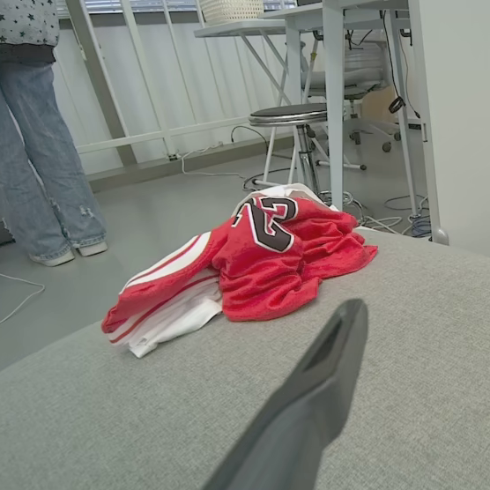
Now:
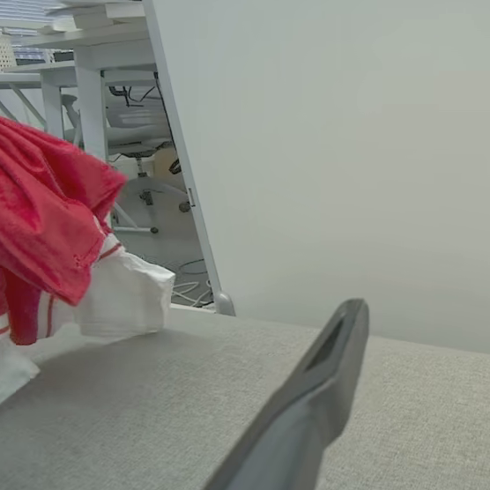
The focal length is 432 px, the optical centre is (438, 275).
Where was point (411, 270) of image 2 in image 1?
out of view
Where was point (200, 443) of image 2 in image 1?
[487, 380]
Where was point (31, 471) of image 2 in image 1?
hidden
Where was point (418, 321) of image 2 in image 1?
out of view
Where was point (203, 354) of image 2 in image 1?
[462, 287]
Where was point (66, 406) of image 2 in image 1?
hidden
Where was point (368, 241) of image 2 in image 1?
out of view
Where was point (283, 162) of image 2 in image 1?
out of view
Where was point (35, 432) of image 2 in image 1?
hidden
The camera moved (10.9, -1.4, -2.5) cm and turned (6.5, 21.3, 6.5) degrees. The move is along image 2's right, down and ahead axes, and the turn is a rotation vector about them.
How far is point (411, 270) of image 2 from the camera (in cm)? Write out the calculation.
Same point in image 1: out of view, so can't triangulate
Depth ≈ 68.2 cm
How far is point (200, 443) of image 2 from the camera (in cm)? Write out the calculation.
Same point in image 1: (487, 380)
Lens distortion: small
Without the rotation = (487, 380) rotated by (-6.5, -21.3, -6.5) degrees = (338, 440)
Parallax in x = 338 - 200 = 138 px
Pixels from centre = 338 - 438 = -100 px
Depth = (focal length × move right - pixels from centre × move ahead) / parallax = (432 × 10.9 - (-100) × (-2.5)) / 138 = (4708.8 - 250) / 138 = 4458.8 / 138 = 32.3 cm
